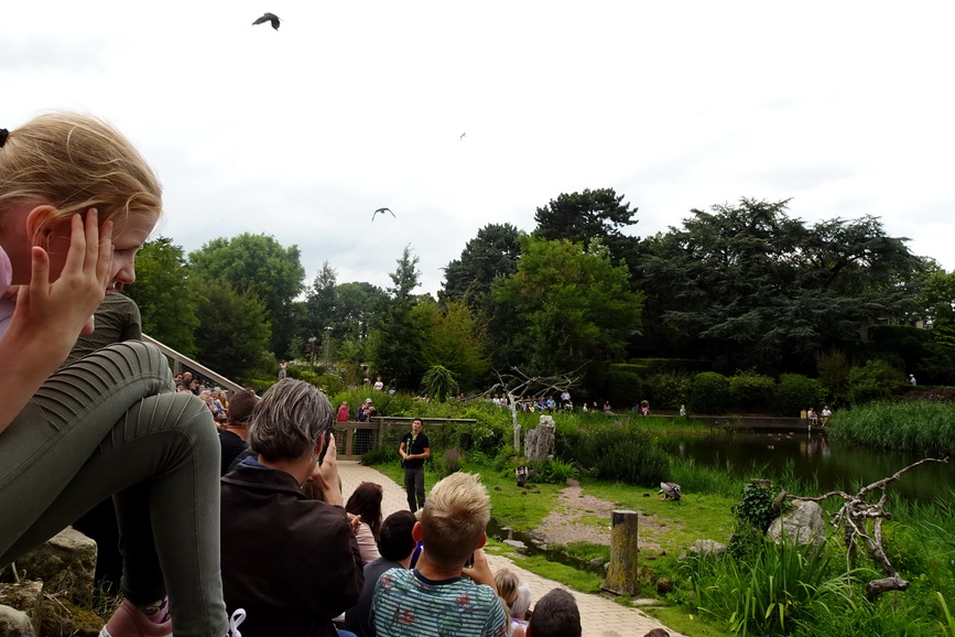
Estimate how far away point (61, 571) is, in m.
2.512
